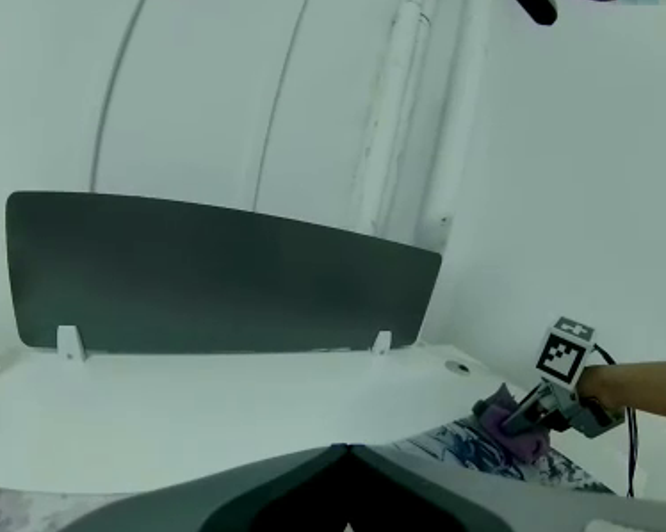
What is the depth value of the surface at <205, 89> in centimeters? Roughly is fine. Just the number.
44
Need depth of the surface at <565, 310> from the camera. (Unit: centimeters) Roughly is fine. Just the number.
53
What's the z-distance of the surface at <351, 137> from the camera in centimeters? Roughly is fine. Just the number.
60
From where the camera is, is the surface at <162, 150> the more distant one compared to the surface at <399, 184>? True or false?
false
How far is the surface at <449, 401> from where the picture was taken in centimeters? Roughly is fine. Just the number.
44
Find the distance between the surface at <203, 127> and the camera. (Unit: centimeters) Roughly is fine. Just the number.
46
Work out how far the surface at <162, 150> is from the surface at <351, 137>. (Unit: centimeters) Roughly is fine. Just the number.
38
